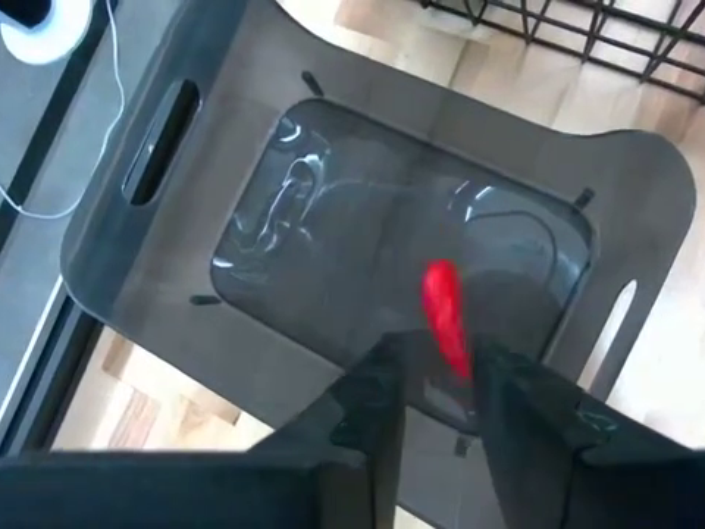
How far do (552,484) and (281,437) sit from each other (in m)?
0.036

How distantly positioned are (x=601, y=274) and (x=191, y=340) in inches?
6.89

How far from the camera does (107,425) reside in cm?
27.3

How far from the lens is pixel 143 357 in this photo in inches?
10.72

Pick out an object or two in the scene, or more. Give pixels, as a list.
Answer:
- small red chilli (444, 315)

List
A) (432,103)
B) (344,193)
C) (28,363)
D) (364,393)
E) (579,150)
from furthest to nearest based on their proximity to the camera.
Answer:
(28,363) → (344,193) → (432,103) → (579,150) → (364,393)

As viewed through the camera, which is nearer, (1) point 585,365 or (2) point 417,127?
(1) point 585,365

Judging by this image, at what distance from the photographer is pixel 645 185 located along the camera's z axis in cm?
14.2

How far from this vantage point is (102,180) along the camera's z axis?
0.194 metres

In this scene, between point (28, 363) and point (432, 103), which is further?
point (28, 363)

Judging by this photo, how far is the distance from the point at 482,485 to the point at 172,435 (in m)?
0.174

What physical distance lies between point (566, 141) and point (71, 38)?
0.316 metres

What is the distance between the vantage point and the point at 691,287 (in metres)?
0.198

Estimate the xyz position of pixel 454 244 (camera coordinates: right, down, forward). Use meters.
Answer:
(0.050, -0.010, 0.228)

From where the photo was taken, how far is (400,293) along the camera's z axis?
233 millimetres

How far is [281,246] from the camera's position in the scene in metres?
0.254

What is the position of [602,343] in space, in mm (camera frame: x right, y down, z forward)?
(112, 35, 201)

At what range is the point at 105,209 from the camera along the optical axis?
0.651 feet
